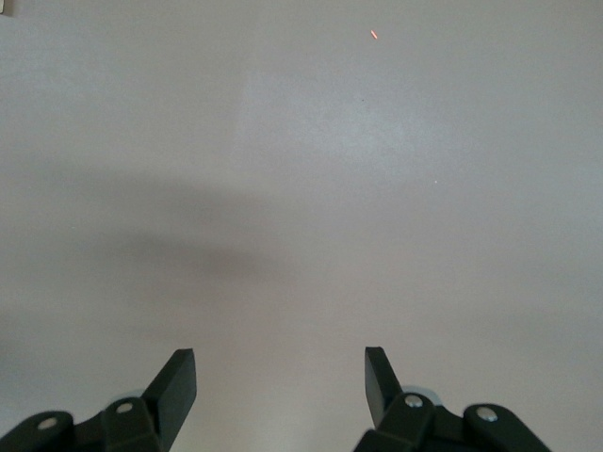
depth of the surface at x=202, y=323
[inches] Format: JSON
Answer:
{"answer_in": 19.3}
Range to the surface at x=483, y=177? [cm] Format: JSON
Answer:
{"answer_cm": 46.7}
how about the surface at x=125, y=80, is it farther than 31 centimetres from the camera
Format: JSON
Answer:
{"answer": true}
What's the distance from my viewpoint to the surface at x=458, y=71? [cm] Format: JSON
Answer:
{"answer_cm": 44.0}
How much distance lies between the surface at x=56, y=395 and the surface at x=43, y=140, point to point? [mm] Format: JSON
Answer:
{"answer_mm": 344}
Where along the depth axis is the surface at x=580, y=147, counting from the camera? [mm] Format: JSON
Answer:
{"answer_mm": 464}
